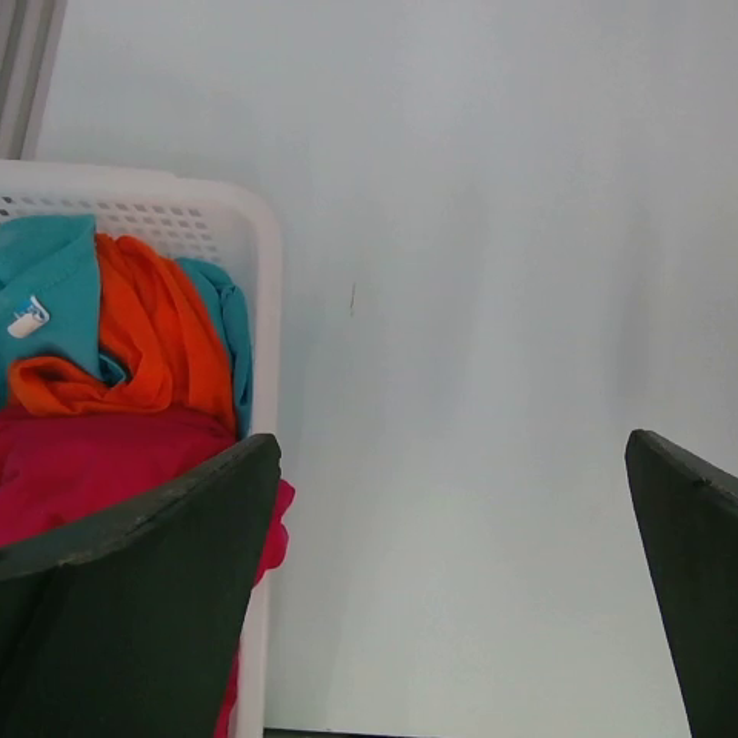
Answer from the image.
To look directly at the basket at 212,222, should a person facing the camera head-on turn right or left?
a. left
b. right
b
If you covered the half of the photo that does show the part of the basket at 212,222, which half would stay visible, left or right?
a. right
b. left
a
